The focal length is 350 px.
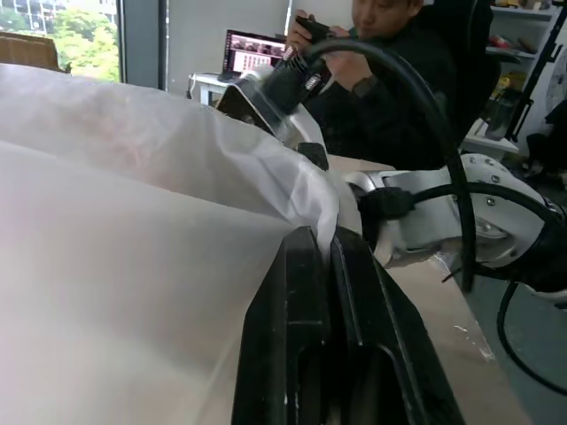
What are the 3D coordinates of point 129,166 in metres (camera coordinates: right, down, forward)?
(-0.047, -0.015, 0.106)

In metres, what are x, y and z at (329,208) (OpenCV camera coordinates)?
(0.012, -0.002, 0.089)

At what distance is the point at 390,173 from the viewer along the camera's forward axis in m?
0.225

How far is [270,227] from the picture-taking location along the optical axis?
9.9 centimetres

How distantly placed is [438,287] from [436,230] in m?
0.128

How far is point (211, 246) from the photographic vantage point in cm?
9.6

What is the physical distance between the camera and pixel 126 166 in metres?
0.106

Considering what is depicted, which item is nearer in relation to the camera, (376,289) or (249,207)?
(376,289)

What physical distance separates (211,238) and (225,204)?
0.042ft

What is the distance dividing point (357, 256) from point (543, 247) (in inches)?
8.07

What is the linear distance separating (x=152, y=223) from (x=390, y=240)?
147mm

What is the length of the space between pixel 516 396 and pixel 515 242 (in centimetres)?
10.1

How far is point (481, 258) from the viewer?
234mm

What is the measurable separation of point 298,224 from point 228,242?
2.0 cm

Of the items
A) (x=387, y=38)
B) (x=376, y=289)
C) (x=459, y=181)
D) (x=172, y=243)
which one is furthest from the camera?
(x=387, y=38)

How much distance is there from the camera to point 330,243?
8.2 centimetres

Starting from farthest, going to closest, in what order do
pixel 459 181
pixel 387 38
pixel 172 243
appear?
pixel 387 38 → pixel 459 181 → pixel 172 243

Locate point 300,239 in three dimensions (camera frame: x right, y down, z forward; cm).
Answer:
(0.4, 0.6, 8.0)

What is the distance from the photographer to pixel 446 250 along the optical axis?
22.3 centimetres

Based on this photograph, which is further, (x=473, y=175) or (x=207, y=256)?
(x=473, y=175)

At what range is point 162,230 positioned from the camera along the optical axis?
0.309 ft

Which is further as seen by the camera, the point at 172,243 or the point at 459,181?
the point at 459,181

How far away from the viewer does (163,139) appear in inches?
4.40
